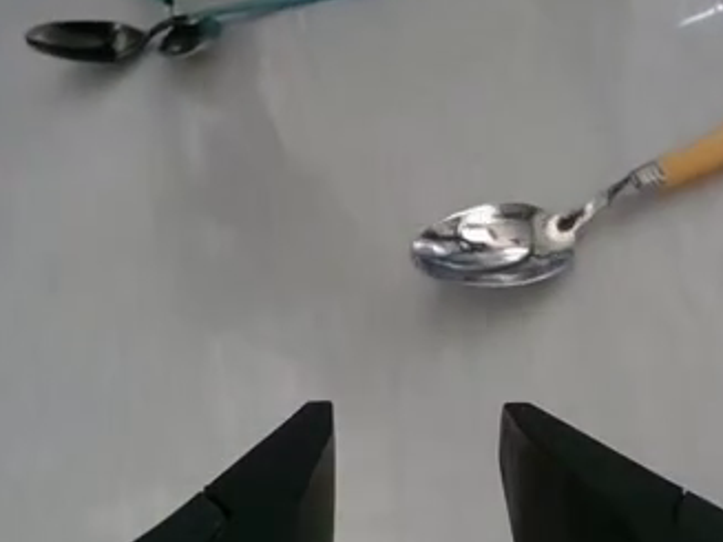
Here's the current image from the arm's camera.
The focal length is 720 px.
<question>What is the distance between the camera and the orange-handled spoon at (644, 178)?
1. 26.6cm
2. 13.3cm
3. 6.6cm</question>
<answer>1. 26.6cm</answer>
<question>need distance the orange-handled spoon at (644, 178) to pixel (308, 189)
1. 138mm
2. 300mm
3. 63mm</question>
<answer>1. 138mm</answer>
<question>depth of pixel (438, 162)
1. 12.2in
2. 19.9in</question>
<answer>1. 12.2in</answer>
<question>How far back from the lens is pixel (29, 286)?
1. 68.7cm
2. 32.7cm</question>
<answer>2. 32.7cm</answer>
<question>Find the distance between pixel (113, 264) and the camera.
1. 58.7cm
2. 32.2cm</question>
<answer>2. 32.2cm</answer>
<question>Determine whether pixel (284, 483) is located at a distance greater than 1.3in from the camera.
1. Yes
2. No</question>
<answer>1. Yes</answer>
